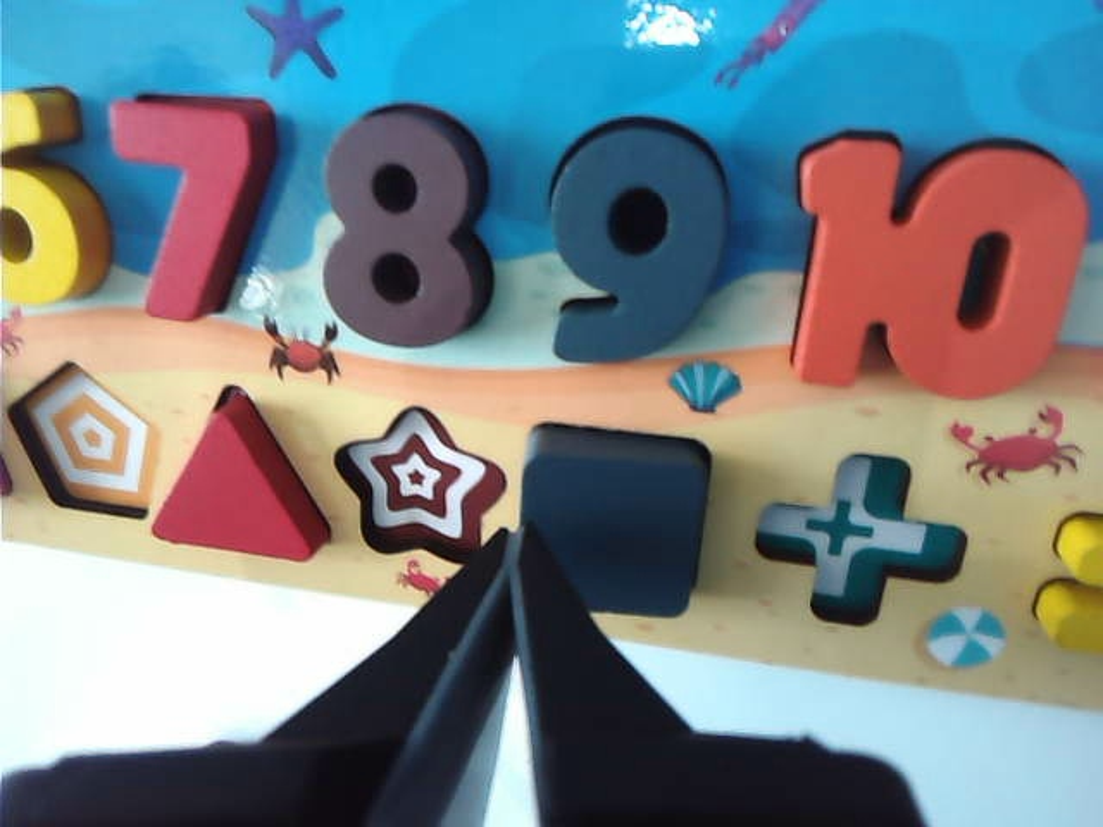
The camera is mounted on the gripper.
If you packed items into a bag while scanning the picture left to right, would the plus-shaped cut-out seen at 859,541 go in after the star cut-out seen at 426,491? yes
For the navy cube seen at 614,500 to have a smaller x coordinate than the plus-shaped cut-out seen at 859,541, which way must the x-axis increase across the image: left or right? right
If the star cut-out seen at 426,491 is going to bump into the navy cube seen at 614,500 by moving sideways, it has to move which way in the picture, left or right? right
